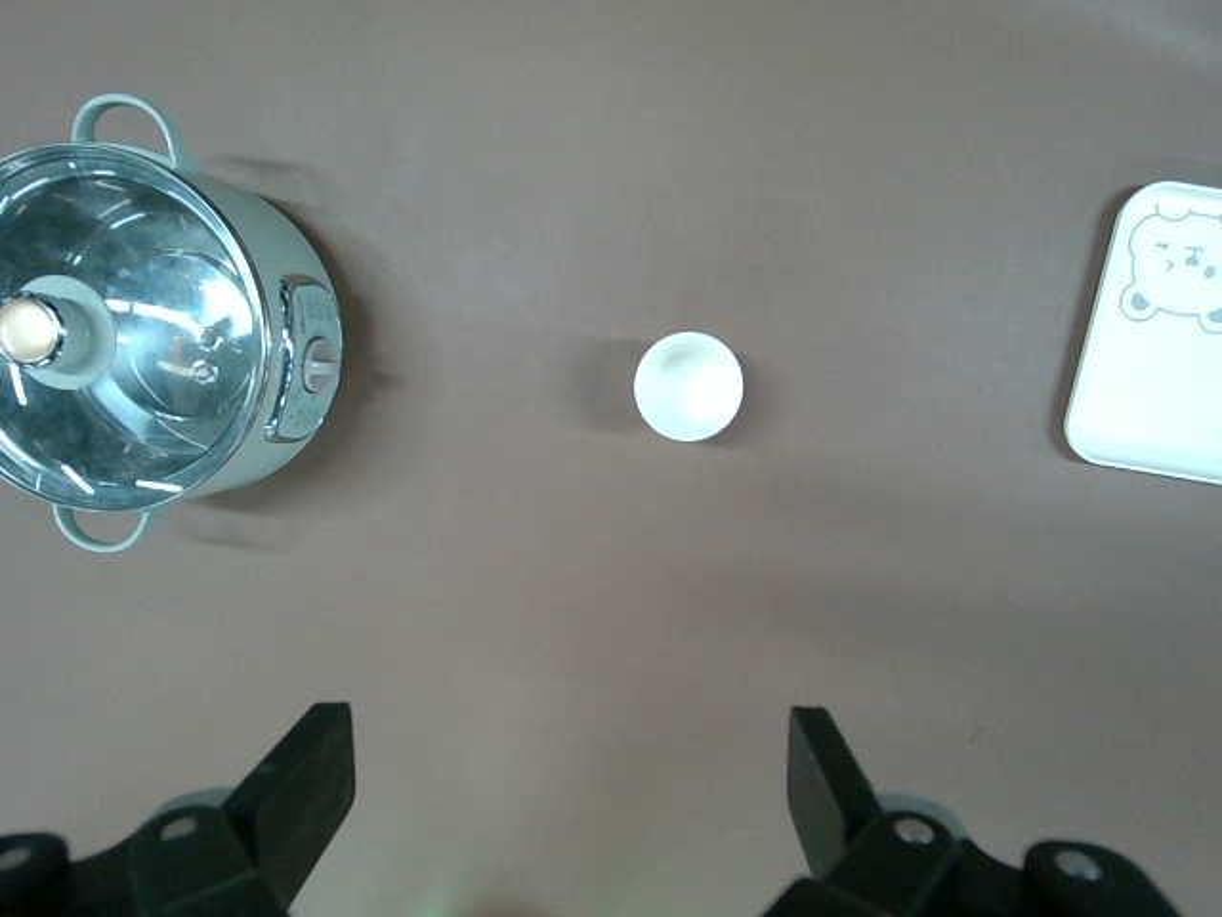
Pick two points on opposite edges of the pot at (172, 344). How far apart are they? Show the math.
True size: about 25.1 cm
Edge pixels: (170, 125), (170, 501)
Apparent size = 501 - 125 = 376 px
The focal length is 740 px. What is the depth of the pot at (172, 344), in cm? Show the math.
Distance = focal length * true size / apparent size = 740 * 25.1 / 376 = 49.4 cm
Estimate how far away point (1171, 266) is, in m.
0.576
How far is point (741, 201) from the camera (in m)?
0.587
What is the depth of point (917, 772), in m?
0.645
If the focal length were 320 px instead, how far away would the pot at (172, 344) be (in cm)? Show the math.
Distance = focal length * true size / apparent size = 320 * 25.1 / 376 = 21.4 cm
